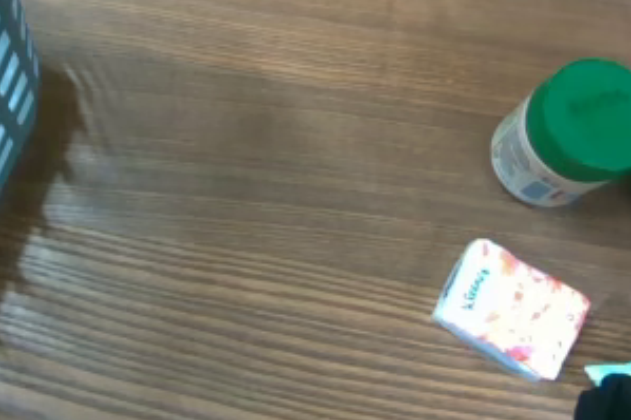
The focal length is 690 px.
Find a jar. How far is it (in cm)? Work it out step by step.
Position in the image: (572, 138)
Opposite edges: (541, 85), (606, 183)
Apparent size = sqrt((606 - 541)**2 + (183 - 85)**2) = 118 px
Actual size ~ 6.5 cm
Depth = focal length * actual size / apparent size = 690 * 6.5 / 118 = 38.0 cm
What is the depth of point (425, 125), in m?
0.456
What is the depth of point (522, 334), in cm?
39.0
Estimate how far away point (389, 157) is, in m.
0.449
